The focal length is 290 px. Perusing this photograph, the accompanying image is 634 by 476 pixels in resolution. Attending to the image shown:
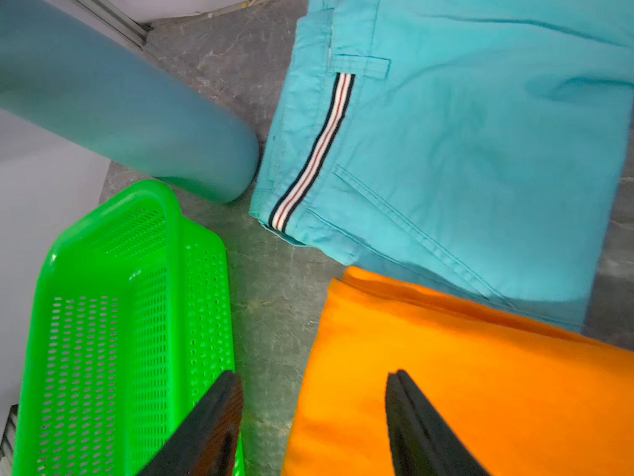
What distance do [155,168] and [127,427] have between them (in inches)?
11.96

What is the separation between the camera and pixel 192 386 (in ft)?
0.768

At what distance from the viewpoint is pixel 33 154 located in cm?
46.3

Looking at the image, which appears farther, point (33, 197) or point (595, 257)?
point (33, 197)

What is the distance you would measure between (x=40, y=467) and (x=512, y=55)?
0.527m

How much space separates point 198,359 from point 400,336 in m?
0.168

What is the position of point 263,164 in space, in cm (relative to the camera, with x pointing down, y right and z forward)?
(-7.3, -5.7, 30.2)

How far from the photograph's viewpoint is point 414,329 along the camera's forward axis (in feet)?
0.634

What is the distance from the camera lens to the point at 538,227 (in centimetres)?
17.0

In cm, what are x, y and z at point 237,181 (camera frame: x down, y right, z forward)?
(-5.9, -8.8, 31.1)

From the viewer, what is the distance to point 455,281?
0.193m

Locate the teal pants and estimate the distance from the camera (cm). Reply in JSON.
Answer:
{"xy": [475, 132], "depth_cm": 19.0}

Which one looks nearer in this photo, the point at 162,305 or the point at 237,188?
the point at 237,188

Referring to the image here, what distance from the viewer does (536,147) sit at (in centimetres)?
17.3

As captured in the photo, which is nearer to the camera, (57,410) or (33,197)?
(57,410)

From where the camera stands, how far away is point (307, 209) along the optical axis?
24.2 cm

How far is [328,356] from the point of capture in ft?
0.718

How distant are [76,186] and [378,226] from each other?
596mm
